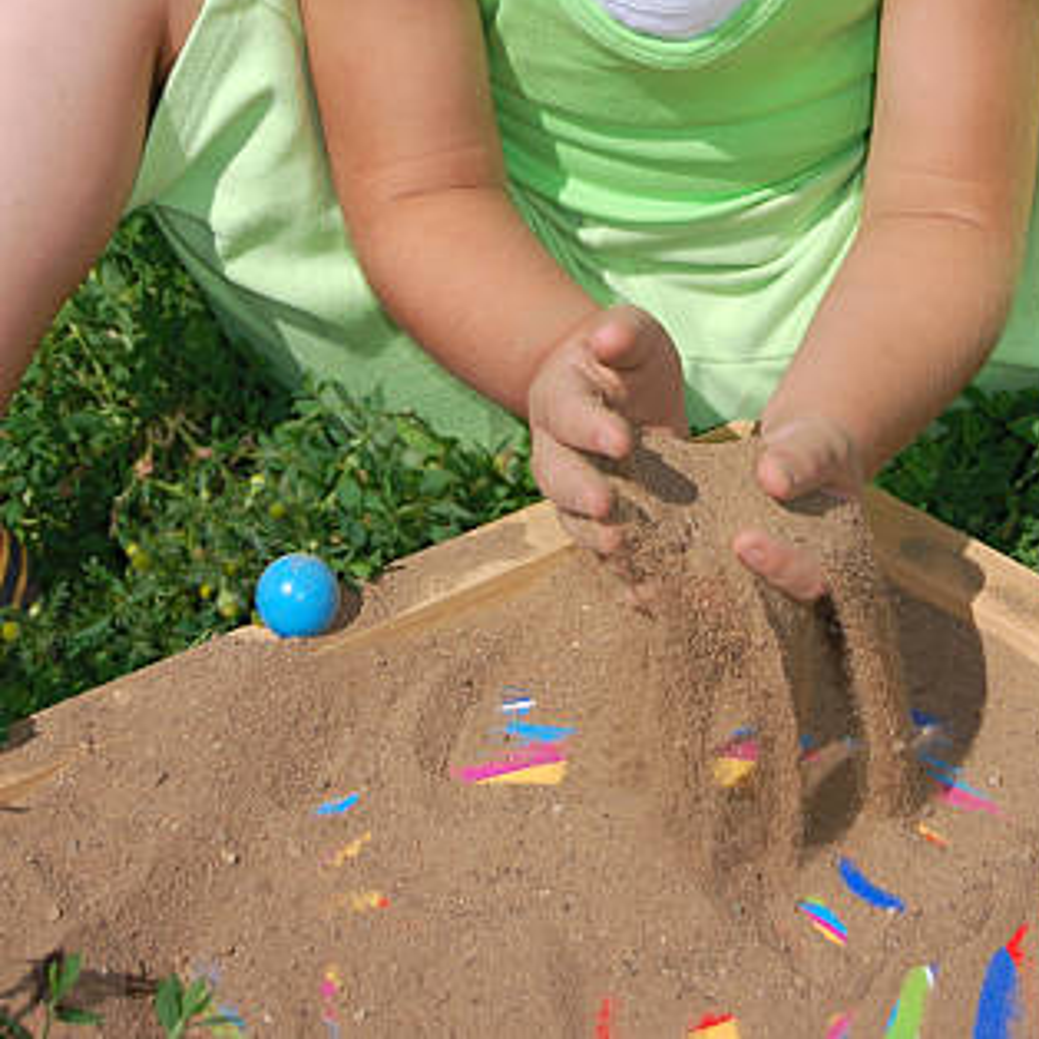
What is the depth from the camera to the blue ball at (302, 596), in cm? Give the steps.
Opposite edges: (254, 597), (341, 597)
Actual span across the view ≈ 2.5 cm
Span in pixels = 341 − 254 = 87 px
Focal length ≈ 3540 px
Depth = focal length × actual span / span in pixels = 3540 × 2.5 / 87 = 101.7 cm
